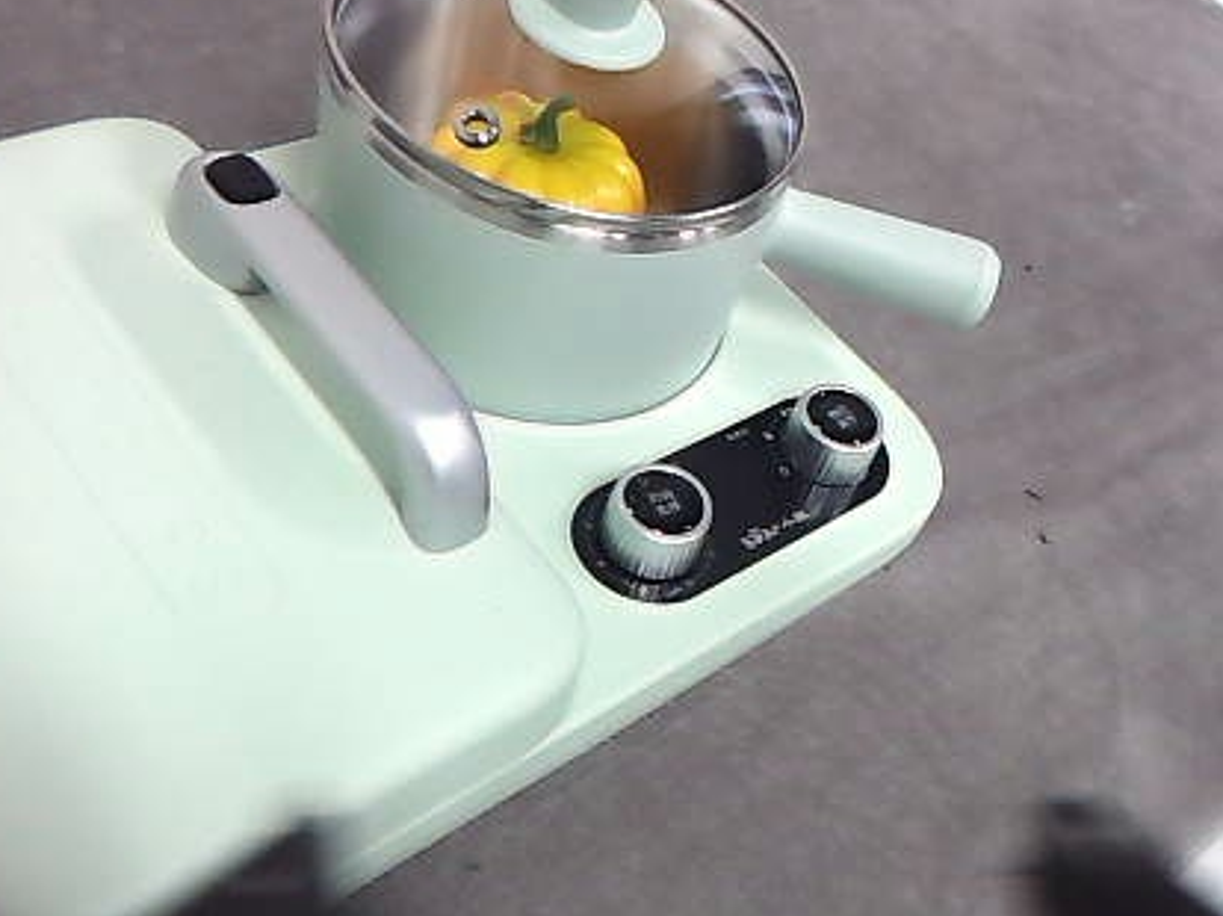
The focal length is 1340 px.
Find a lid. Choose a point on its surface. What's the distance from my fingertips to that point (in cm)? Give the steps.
Where the fingertips would meet: pixel (700, 843), depth ≈ 12.3 cm
Lid: pixel (468, 25), depth ≈ 45.6 cm
Ahead = object depth - fingertip depth = 45.6 - 12.3 = 33.3 cm
Right of the fingertips ≈ -7.6 cm
Down from the fingertips ≈ -19.8 cm
Distance = sqrt(ahead^2 + right^2 + down^2) = sqrt(33.3^2 + (-7.6)^2 + (-19.8)^2) = 39.5 cm
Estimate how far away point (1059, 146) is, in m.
0.772
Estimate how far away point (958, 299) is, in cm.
47.5
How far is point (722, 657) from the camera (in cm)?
43.3
